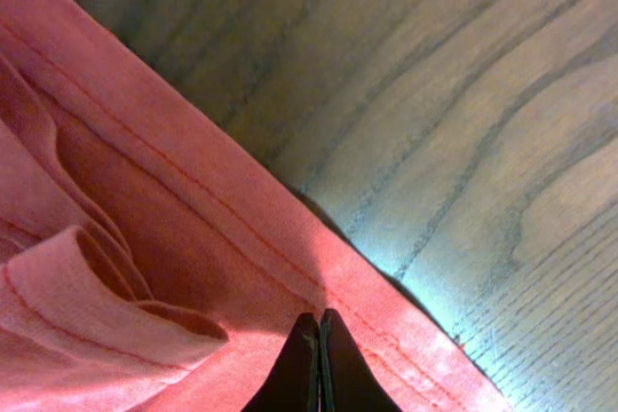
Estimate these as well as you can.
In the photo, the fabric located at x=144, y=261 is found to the left of the gripper.
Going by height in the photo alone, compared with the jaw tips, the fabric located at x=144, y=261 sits higher.
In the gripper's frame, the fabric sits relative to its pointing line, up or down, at 0.022 metres up.
